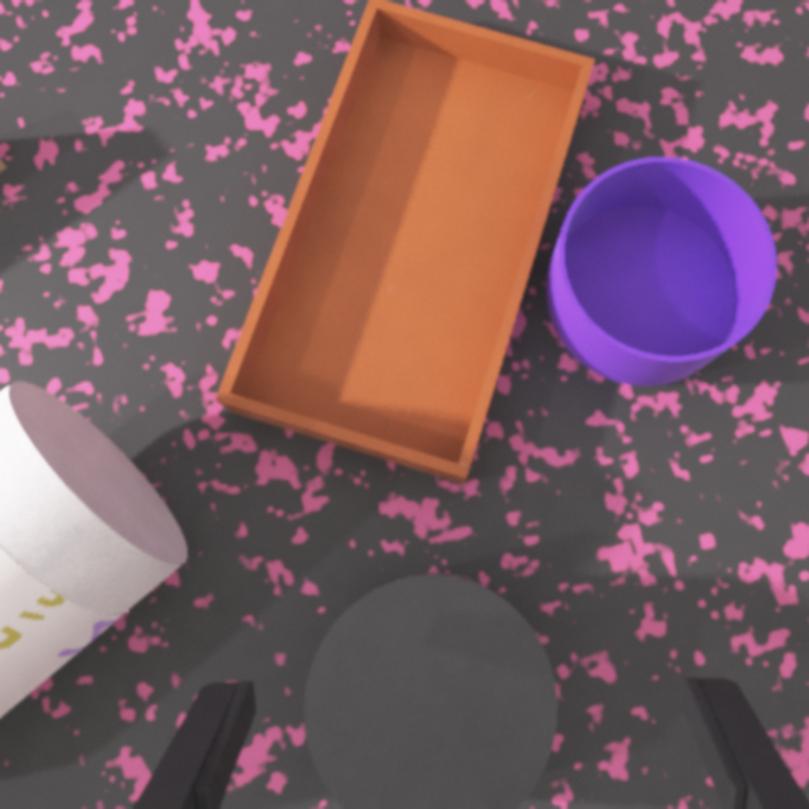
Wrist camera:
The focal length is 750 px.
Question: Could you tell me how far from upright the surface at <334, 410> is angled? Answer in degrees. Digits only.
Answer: 90

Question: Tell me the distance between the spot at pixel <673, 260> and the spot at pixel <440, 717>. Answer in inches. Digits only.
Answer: 5

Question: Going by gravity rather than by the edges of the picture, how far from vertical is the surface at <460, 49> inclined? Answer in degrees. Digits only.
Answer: 1

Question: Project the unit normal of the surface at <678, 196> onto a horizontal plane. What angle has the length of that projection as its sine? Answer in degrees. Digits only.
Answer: 90

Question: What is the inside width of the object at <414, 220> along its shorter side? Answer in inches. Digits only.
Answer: 2

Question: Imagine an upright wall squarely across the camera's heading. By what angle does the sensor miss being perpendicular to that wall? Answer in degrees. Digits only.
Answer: 12

